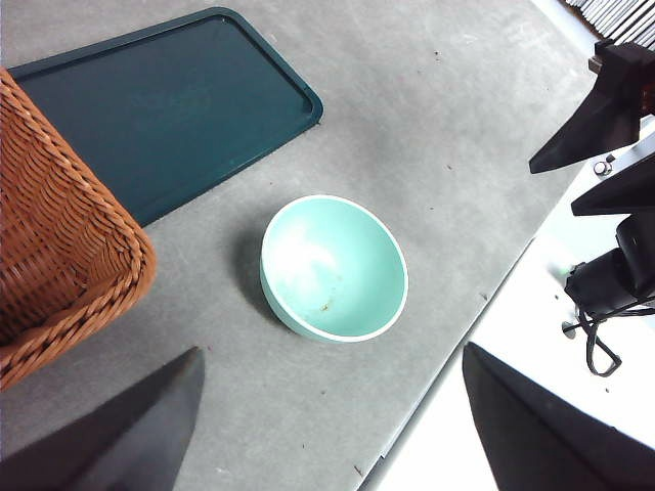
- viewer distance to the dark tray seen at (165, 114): 16 inches.
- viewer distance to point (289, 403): 14 inches.
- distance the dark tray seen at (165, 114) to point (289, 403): 11 inches.
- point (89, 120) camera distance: 15 inches.
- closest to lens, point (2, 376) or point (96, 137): Point (2, 376).
